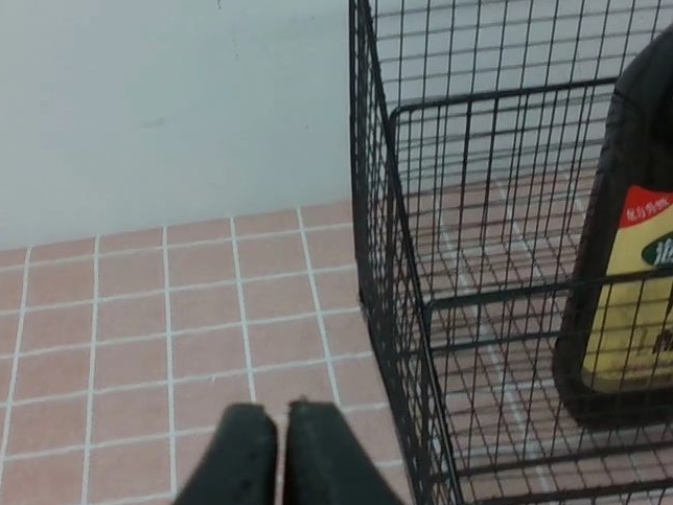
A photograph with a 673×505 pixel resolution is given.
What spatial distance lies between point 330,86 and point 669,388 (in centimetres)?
27.9

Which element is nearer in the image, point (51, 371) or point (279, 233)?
point (51, 371)

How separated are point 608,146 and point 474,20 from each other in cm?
22.2

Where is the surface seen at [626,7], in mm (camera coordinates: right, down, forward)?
(180, -153, 605)

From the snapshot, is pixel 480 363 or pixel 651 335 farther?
pixel 480 363

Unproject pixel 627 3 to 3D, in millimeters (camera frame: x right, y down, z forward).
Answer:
(180, -155, 604)

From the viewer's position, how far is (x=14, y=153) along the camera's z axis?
23.71 inches

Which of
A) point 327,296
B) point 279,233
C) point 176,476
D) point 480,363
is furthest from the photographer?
point 279,233

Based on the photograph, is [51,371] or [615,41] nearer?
[51,371]

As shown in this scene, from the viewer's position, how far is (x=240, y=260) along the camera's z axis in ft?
2.079

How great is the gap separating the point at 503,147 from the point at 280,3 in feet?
0.636

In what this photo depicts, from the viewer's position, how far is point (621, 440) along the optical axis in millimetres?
508

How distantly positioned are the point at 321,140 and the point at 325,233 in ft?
0.211

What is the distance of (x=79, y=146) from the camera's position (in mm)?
608

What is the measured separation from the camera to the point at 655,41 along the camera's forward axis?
1.208 feet

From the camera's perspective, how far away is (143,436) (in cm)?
52.7

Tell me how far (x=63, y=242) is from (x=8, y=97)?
0.121m

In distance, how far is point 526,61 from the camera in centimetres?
61.7

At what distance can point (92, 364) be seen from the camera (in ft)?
1.865

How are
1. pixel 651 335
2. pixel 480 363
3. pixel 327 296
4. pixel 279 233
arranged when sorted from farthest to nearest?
pixel 279 233
pixel 327 296
pixel 480 363
pixel 651 335

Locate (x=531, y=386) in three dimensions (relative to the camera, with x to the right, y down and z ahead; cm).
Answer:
(10.9, 7.5, 54.2)

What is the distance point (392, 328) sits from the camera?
49.8 centimetres

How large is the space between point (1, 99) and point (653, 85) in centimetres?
39.0
